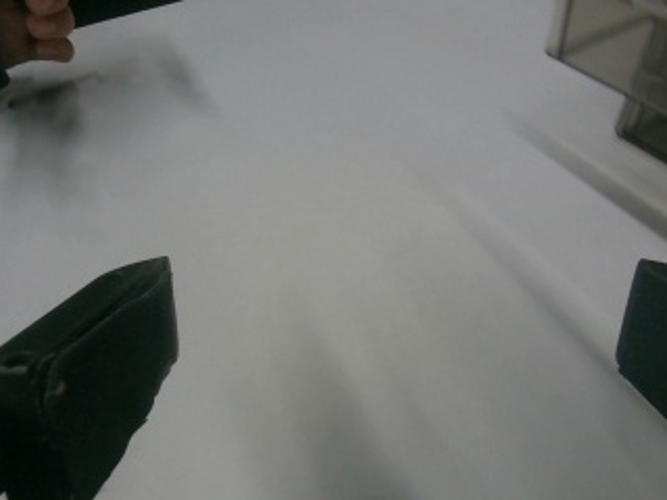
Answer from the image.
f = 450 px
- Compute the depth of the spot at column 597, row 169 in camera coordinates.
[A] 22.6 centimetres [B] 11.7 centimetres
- [A]
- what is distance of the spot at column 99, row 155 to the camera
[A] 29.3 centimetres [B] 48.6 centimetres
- [A]
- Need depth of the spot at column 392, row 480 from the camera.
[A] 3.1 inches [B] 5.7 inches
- [B]
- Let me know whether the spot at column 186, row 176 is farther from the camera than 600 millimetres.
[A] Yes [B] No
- [B]
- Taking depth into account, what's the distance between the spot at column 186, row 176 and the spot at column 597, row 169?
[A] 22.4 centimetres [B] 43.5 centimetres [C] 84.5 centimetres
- [A]
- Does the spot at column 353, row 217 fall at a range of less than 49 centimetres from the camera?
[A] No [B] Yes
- [B]
